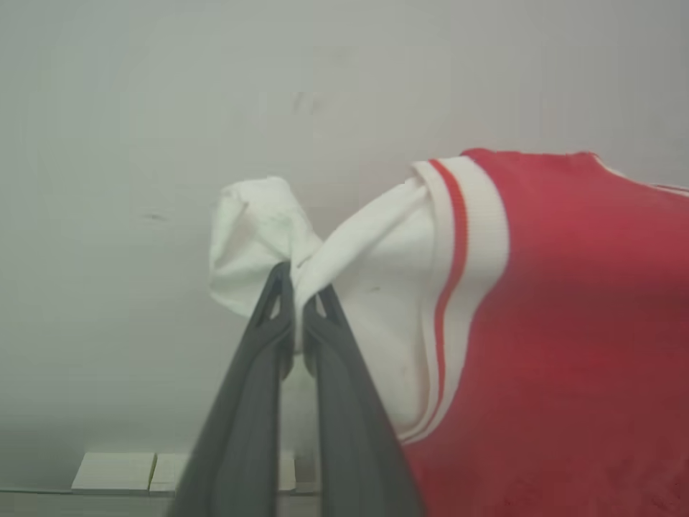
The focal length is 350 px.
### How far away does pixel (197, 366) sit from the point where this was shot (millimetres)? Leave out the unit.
340

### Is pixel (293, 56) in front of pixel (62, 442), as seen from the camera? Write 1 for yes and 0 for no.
1

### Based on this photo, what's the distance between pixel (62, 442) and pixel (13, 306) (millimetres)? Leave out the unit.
179

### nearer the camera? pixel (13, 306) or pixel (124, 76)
pixel (124, 76)

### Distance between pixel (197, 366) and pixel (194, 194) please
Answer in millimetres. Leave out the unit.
183

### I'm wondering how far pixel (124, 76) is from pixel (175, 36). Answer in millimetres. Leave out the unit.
43

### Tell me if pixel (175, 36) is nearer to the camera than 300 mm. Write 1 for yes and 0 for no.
1

